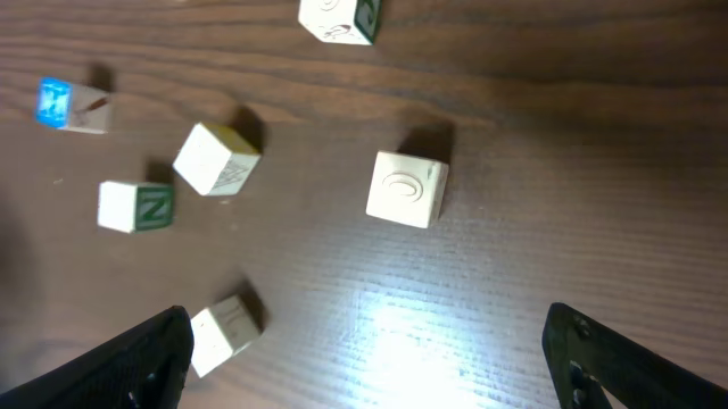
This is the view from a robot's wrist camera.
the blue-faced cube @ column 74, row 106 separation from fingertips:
27 centimeters
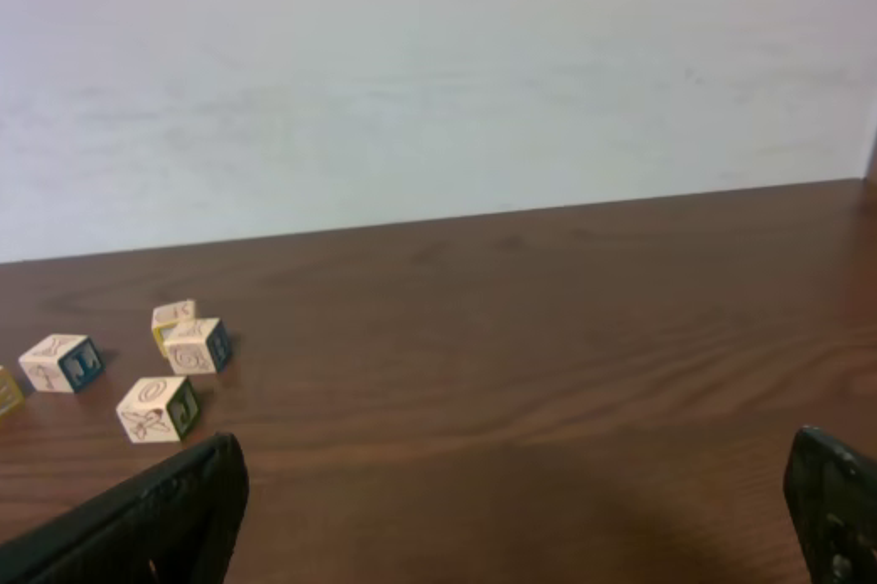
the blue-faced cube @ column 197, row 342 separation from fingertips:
36 centimeters
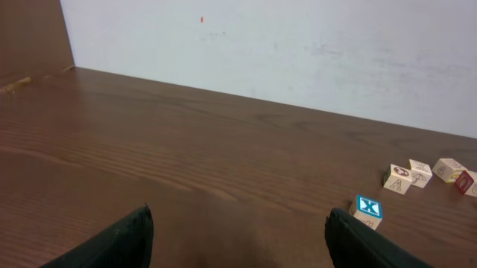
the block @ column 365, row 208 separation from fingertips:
26 centimeters
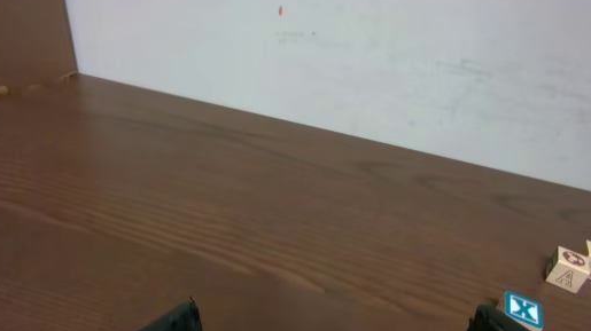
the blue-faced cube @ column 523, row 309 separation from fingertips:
26 centimeters
